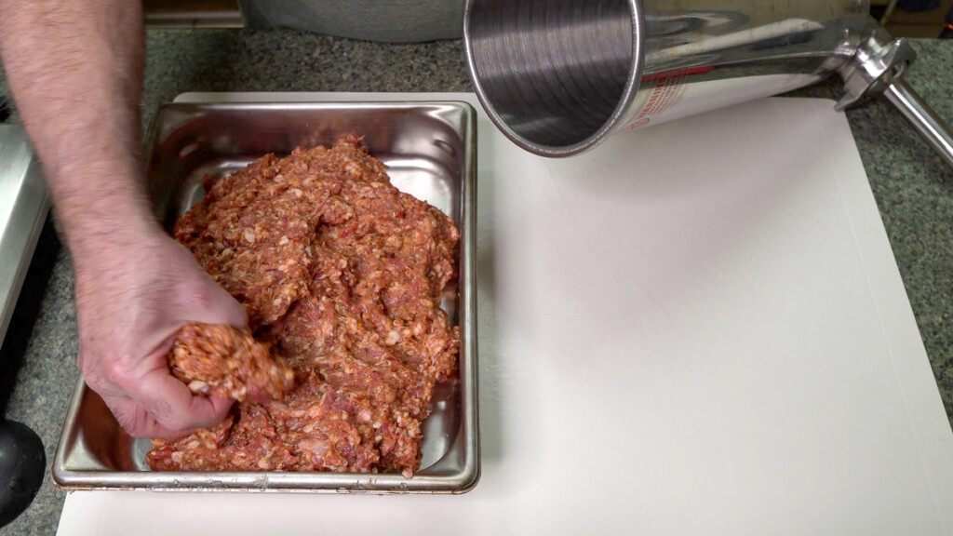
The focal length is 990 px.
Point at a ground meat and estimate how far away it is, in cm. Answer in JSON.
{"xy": [327, 312], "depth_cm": 68.3}
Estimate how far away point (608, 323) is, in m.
0.758
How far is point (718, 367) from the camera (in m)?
0.738
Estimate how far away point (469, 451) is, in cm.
62.4
